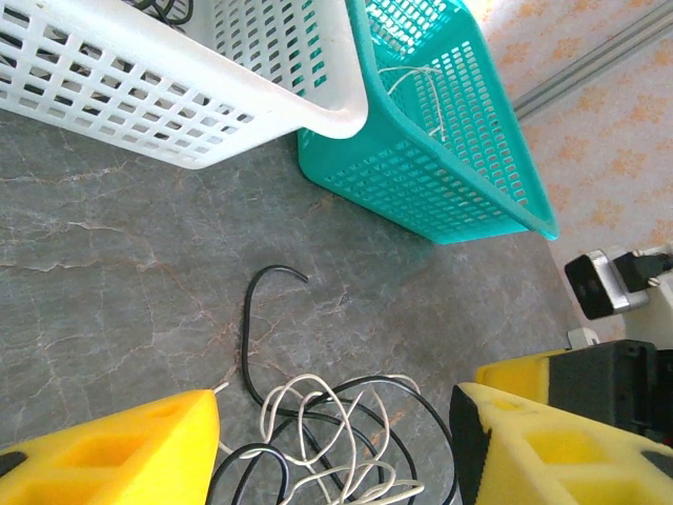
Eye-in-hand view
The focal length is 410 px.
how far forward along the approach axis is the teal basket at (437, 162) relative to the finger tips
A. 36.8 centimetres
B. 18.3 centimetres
B
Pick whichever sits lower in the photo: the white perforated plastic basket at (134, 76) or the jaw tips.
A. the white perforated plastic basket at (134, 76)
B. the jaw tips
B
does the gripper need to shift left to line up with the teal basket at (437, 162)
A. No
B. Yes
A
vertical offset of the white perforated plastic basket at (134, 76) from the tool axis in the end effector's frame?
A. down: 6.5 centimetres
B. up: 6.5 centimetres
B
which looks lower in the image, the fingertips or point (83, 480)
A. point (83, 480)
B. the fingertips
A
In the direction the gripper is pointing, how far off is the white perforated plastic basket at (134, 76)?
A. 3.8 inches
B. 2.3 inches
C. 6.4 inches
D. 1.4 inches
A
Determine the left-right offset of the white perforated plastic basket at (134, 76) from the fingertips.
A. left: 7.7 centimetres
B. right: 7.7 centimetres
A
